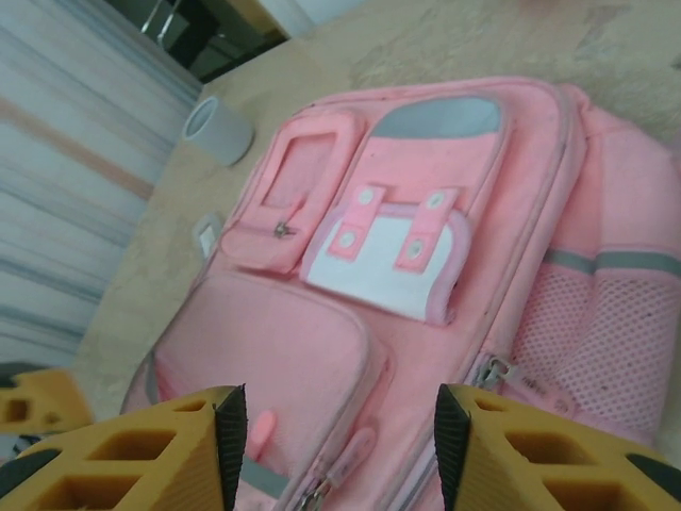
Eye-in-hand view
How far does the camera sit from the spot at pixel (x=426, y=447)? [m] 0.193 meters.
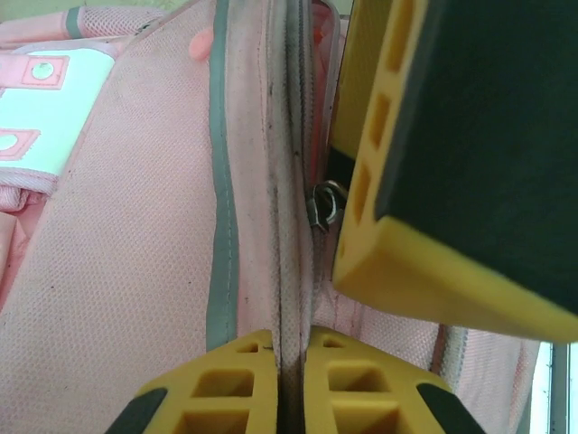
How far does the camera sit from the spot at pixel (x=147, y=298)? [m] 0.135 meters.
